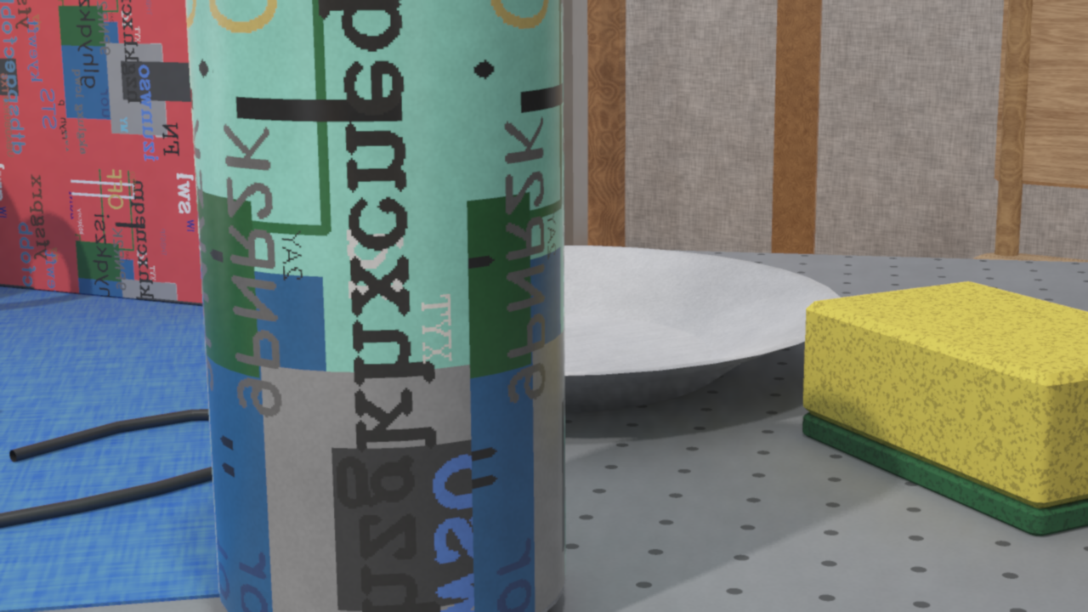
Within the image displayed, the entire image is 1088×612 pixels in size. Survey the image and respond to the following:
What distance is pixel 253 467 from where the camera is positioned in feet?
0.886

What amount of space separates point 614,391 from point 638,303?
0.113 meters

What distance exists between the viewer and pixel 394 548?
0.266 metres

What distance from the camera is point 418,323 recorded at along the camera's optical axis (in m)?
0.258

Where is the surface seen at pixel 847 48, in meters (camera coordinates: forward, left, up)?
(3.982, -0.772, 0.656)

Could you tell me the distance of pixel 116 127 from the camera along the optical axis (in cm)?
55.9

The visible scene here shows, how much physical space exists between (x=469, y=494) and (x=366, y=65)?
0.075 meters

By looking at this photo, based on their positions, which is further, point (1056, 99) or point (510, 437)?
point (1056, 99)

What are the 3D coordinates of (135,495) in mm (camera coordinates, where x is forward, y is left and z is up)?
(358, 93, -43)

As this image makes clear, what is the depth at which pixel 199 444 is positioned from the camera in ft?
1.315

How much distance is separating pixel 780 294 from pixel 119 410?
0.205 m

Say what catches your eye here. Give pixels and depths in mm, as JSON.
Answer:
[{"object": "sponge", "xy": [958, 396], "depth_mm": 351}]

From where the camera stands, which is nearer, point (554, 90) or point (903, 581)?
point (554, 90)

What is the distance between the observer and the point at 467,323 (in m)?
0.261

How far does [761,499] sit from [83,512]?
15.4cm

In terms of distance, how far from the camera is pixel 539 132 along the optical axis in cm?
26.7

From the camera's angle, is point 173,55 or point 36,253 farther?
point 36,253

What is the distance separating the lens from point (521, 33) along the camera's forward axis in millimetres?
259
